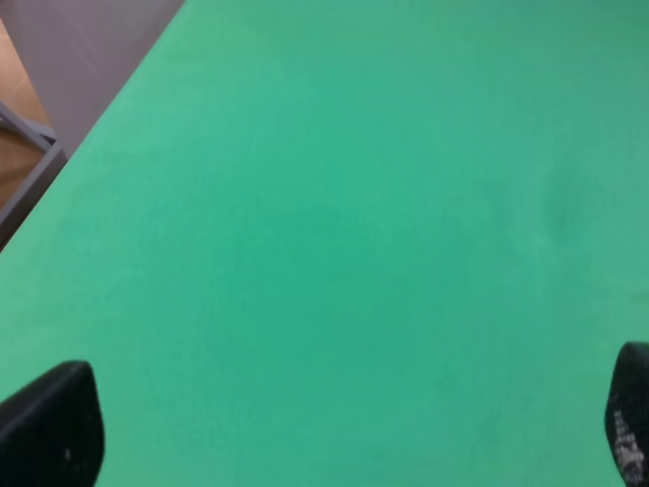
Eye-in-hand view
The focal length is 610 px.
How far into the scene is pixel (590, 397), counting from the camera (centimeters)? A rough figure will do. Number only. 10
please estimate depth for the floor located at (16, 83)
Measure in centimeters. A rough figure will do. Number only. 121
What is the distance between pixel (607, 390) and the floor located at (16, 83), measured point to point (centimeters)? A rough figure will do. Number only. 133
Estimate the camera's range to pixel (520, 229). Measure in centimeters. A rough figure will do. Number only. 41
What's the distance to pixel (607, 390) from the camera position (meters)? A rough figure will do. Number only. 0.10
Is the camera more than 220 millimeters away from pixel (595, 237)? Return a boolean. true
